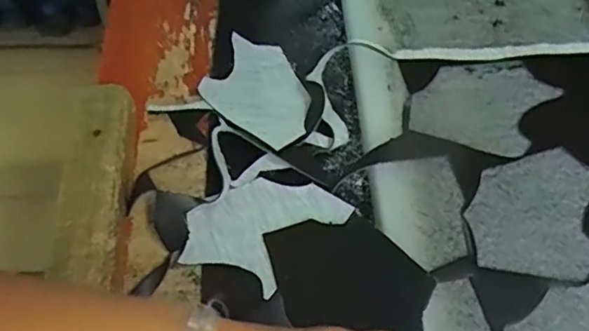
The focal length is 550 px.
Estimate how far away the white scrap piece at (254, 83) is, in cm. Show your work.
Endpoints: (203, 77), (298, 138)
Actual size ≈ 10.5 cm
Size in pixels = √((298 − 203)² + (138 − 77)²) = 113 px
Distance from the camera = focal length × actual size / size in pixels = 550 × 10.5 / 113 = 51.1 cm
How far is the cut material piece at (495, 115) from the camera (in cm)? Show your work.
Endpoints: (411, 96), (561, 95)
Actual size ≈ 13.2 cm
Size in pixels = √((561 − 411)² + (96 − 95)²) = 150 px
Distance from the camera = focal length × actual size / size in pixels = 550 × 13.2 / 150 = 48.4 cm
